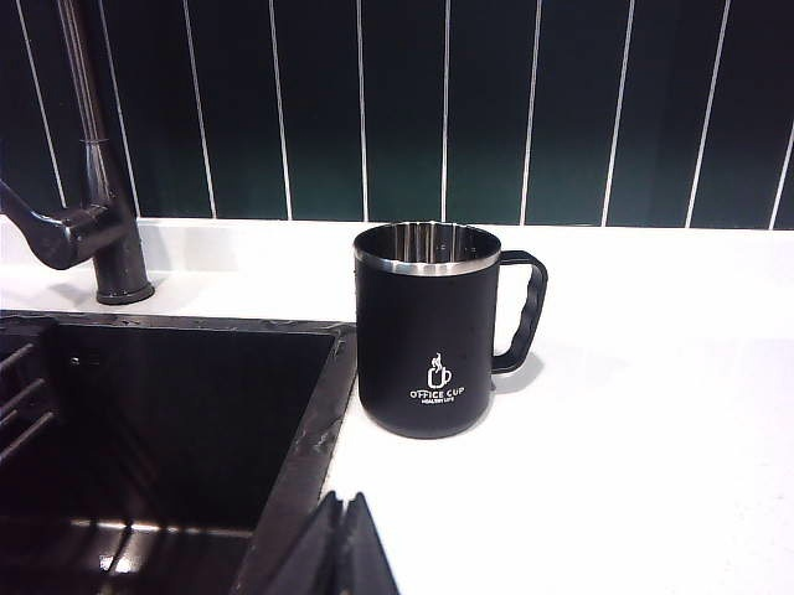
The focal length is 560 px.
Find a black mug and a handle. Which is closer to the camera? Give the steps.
Black mug: at (426, 275), depth ~ 28.7 cm
Handle: at (505, 362), depth ~ 35.9 cm
Comparison: 28.7 < 35.9
Answer: black mug
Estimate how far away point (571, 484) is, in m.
0.297
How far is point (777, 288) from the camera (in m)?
0.541
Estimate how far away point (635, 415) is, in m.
0.352
